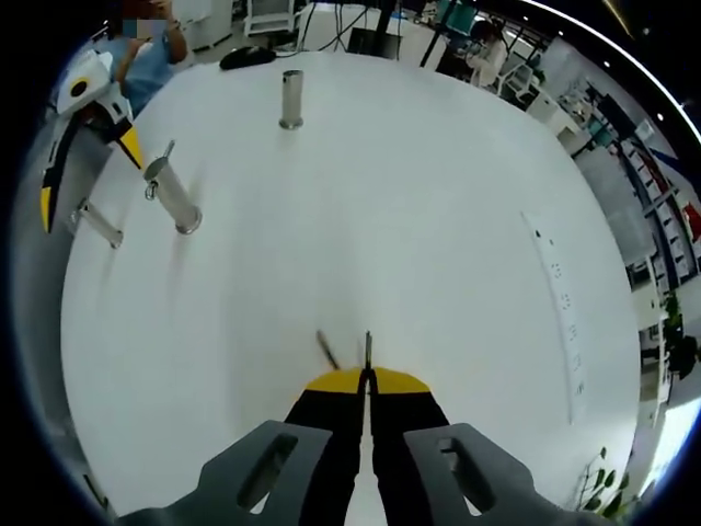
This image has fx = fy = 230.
Can you measure the surface at (487, 290) to the surface at (538, 181), in cm? No need to be exact. -> 28 cm
Say the depth of the surface at (538, 181). [cm] No need to be exact. -> 30 cm
The surface at (279, 76) vs the surface at (462, 362): is the first one nearer the camera? -> nope
